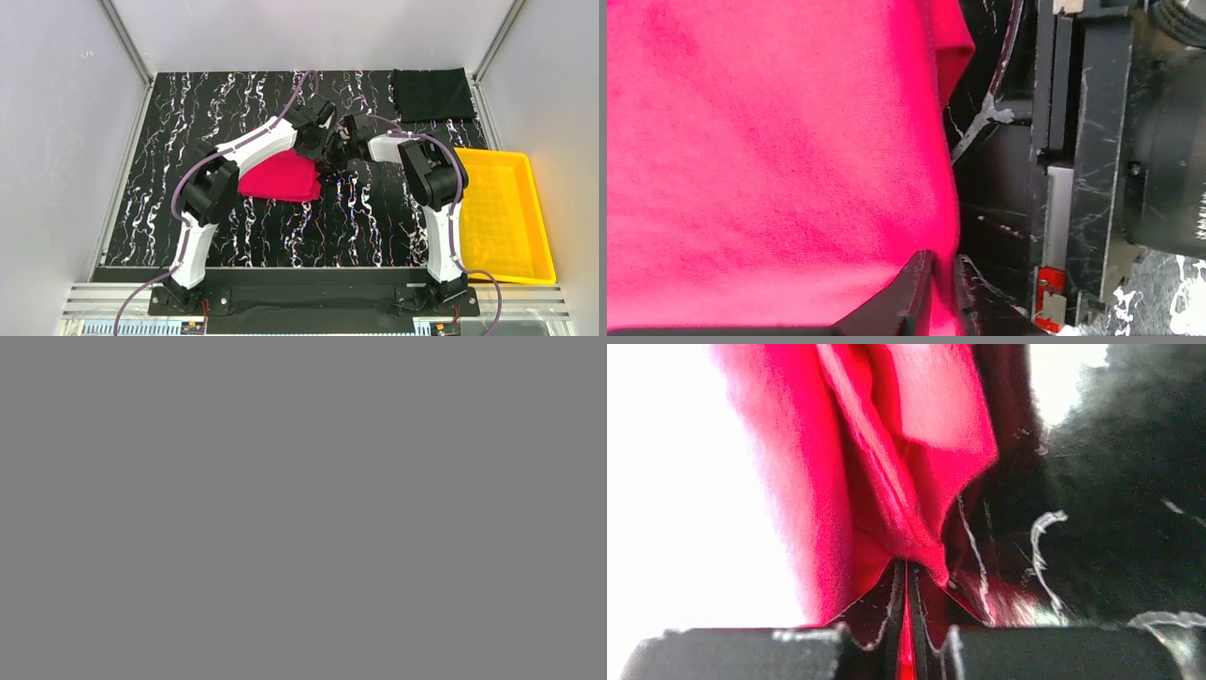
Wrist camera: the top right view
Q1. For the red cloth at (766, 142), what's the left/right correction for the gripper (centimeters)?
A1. Left by 6.6 cm.

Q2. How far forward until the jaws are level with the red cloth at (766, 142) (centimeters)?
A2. 3.6 cm.

